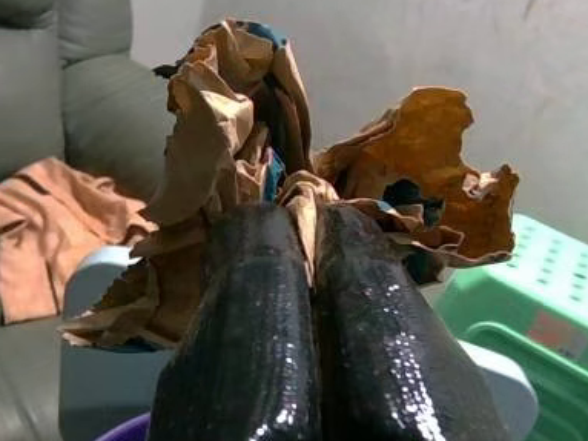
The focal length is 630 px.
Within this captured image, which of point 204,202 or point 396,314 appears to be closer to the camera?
point 396,314

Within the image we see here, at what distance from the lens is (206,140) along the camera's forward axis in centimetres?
11.7

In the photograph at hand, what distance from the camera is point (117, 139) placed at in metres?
0.919

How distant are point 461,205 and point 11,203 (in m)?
0.760

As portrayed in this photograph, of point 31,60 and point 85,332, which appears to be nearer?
point 85,332

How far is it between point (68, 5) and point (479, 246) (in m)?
1.007

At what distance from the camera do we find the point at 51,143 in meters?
0.943

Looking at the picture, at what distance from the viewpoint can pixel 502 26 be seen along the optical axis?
1047 millimetres

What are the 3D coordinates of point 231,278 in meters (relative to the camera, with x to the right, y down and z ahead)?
(-0.007, 0.007, 0.071)

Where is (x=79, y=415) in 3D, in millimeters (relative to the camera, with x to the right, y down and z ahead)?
(-174, 157, 498)

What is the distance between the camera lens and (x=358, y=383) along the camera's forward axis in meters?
0.062

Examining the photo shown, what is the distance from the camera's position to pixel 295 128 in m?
0.132

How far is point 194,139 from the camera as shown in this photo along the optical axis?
0.391 feet

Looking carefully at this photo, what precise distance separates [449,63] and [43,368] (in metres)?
0.848

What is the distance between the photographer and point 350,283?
0.240 ft

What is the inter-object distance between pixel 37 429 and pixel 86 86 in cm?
59.9
